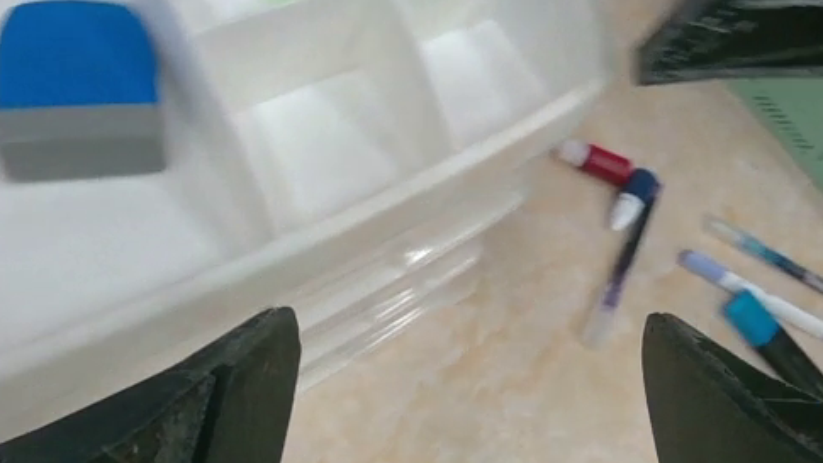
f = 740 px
[request] If the robot was trying to centre the small blue block @ (75, 60), did its aim overshoot to the left?
[reply] no
[request] After giving the photo a quarter turn to the right, is the gripper above or below the small blue block @ (75, 60)?
[reply] below
